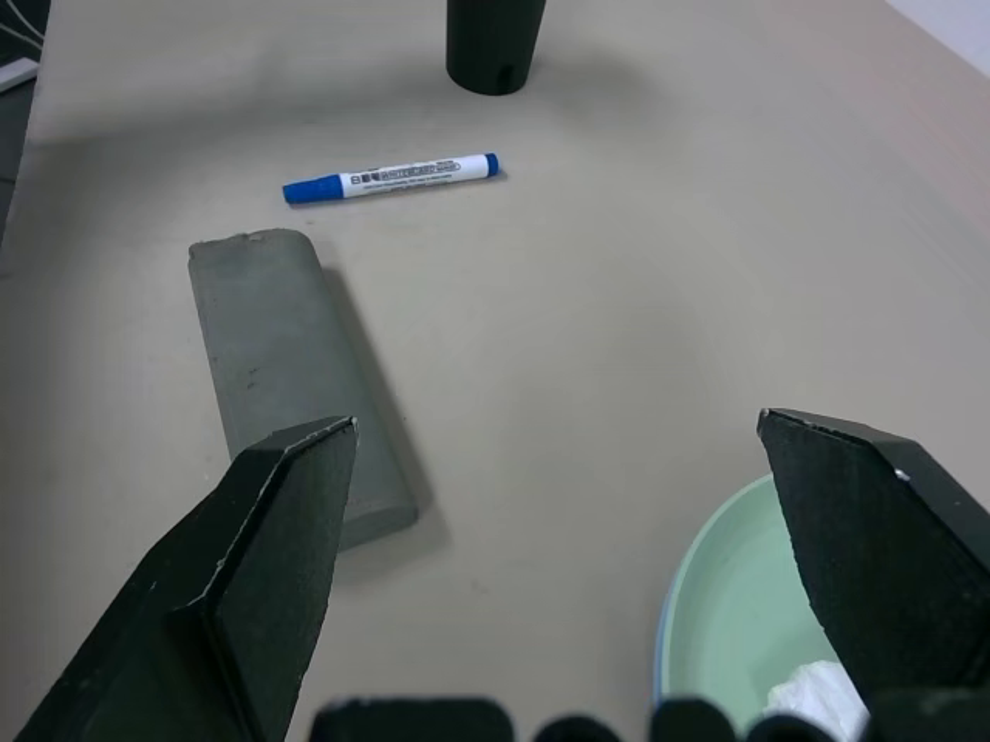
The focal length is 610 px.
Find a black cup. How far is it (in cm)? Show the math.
Location: (492, 34)
Edges: (447, 47), (534, 47)
Apparent span = 534 − 447 = 87 px
Physical span ≈ 5.4 cm
Distance = focal length × physical span / apparent span = 610 × 5.4 / 87 = 37.9 cm
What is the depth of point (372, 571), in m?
0.209
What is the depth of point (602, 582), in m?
0.217
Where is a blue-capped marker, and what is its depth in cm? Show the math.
Location: (373, 181)
Edges: (283, 194), (498, 163)
Apparent span = √((498 − 283)² + (194 − 163)²) = 217 px
Physical span ≈ 11.5 cm
Distance = focal length × physical span / apparent span = 610 × 11.5 / 217 = 32.3 cm
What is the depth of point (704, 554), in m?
0.210
